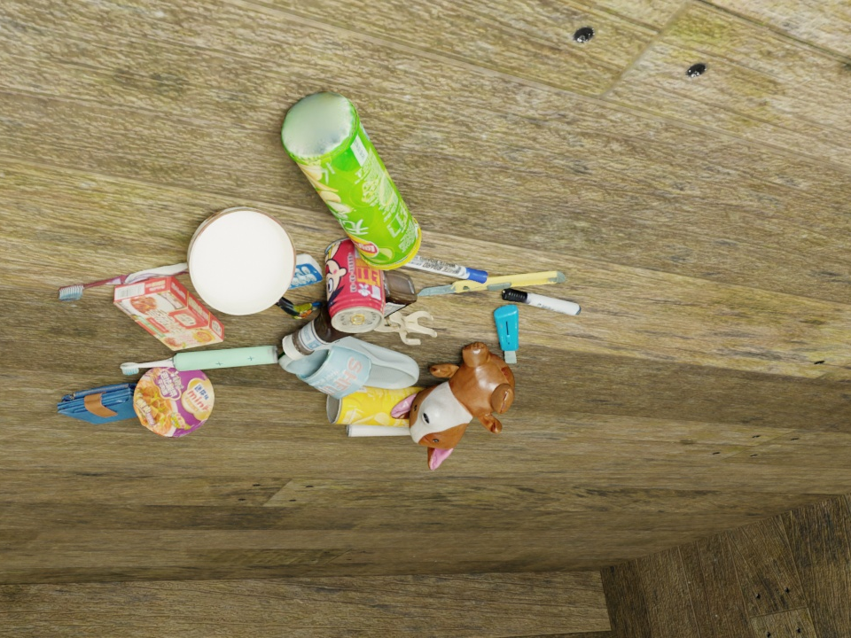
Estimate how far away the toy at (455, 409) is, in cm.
125.0
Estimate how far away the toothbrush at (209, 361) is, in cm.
116.0
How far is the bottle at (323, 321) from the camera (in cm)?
103.8
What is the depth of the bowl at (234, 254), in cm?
86.6
